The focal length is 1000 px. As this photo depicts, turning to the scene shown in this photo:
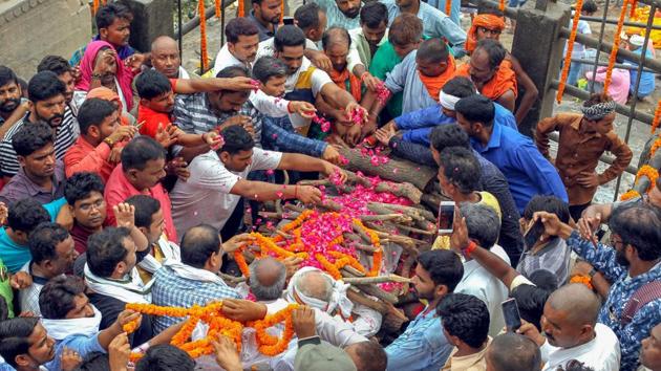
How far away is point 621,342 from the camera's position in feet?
18.5

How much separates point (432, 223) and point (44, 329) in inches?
119

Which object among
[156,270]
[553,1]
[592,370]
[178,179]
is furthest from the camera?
[553,1]

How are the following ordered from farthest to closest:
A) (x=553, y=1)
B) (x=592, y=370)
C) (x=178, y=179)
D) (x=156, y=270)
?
(x=553, y=1)
(x=178, y=179)
(x=156, y=270)
(x=592, y=370)

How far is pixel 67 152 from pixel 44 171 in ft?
1.26

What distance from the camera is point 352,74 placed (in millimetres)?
8266

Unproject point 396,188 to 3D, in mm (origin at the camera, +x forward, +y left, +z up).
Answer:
(7340, -482, -19)

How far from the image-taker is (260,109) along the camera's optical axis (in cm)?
759

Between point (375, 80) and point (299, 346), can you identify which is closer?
point (299, 346)

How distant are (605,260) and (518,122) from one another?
263cm

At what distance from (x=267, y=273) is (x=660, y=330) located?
2.17 meters

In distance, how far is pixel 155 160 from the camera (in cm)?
654

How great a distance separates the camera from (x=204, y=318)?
219 inches

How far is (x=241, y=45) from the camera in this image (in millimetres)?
7926

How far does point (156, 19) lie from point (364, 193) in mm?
2889

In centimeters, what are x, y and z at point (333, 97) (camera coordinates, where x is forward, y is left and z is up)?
(788, -2, 69)

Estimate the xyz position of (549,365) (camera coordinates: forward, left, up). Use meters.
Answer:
(5.40, -1.18, -0.97)

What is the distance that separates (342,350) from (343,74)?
139 inches

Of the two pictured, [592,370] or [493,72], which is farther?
[493,72]

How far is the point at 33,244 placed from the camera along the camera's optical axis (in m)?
5.86

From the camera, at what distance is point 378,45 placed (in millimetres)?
8609

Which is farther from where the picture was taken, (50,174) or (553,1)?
(553,1)

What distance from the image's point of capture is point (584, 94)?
855 cm
